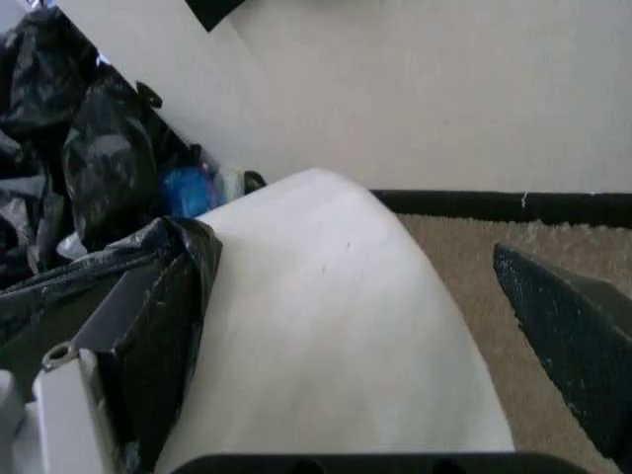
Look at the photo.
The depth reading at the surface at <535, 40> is 0.319m.
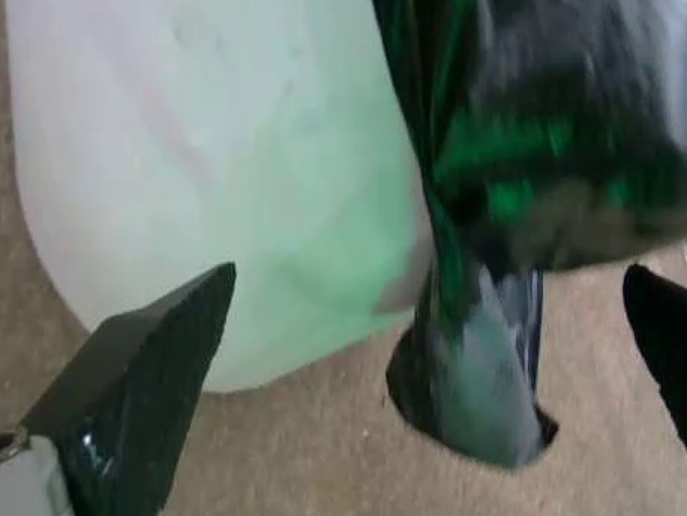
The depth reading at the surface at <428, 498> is 0.364m.
